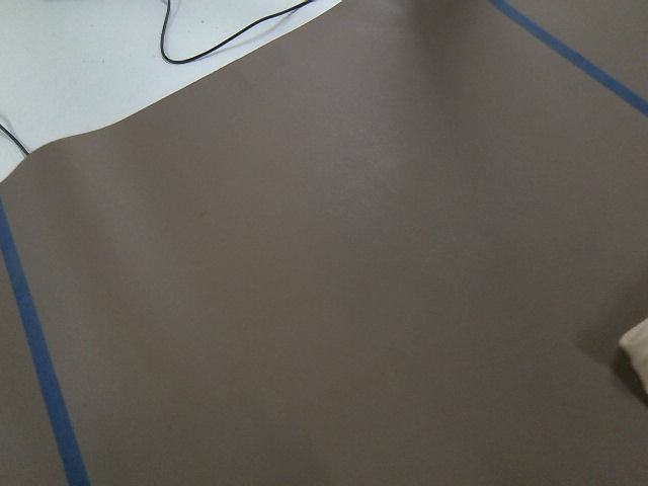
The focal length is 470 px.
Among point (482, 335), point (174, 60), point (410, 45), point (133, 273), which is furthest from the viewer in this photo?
point (410, 45)

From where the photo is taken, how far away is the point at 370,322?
0.28 m

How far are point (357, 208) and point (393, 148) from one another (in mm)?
61

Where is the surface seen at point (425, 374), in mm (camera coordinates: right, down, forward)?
(58, 74, 272)

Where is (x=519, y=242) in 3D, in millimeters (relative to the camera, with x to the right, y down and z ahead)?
(135, -2, 325)

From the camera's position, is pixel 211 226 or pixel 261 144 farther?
pixel 261 144

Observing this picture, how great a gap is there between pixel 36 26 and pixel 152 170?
0.15 meters

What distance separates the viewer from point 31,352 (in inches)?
9.48

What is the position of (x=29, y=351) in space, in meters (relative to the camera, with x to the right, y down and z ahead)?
(-0.151, 0.054, 0.241)

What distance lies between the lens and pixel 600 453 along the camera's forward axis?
267 mm

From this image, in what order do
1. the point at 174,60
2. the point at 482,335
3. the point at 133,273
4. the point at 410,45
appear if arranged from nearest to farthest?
the point at 133,273 < the point at 482,335 < the point at 174,60 < the point at 410,45

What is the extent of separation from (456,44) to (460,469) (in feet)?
1.11

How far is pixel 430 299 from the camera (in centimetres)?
29.4

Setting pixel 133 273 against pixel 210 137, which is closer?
pixel 133 273

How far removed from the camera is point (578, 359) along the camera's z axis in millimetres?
289

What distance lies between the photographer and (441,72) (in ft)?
1.28

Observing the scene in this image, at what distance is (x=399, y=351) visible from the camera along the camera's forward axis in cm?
27.4

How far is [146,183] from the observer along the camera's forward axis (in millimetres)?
296

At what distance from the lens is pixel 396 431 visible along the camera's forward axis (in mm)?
254

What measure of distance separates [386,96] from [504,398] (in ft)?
0.76

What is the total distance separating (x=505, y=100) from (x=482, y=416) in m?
0.26

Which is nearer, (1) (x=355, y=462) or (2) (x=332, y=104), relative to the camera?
(1) (x=355, y=462)

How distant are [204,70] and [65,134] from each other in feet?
0.35
